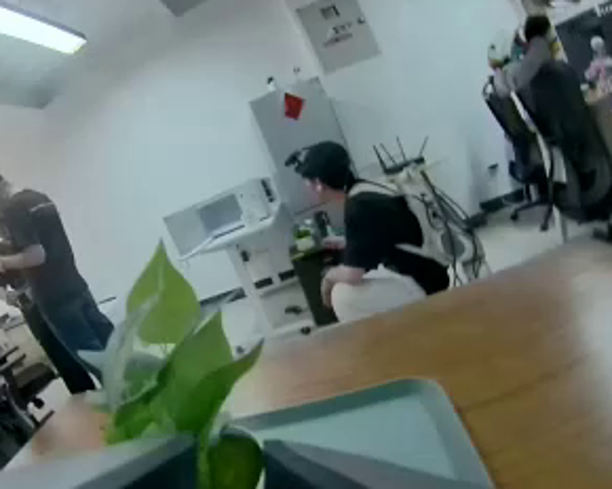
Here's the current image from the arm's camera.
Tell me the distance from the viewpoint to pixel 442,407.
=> 26.4 cm
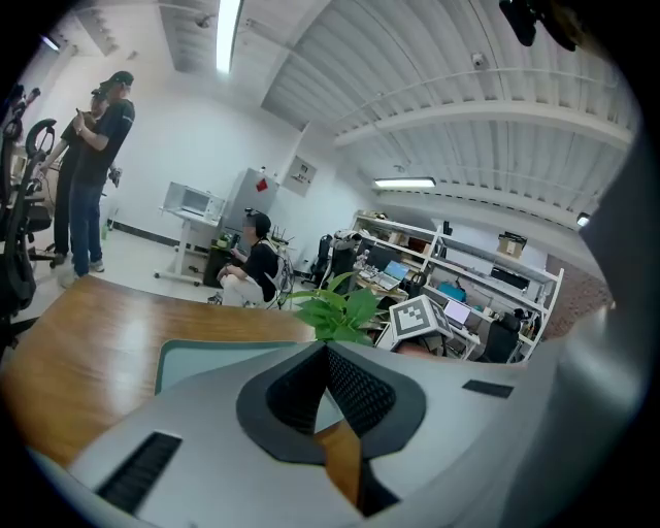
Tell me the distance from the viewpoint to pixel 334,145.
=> 268.9 cm
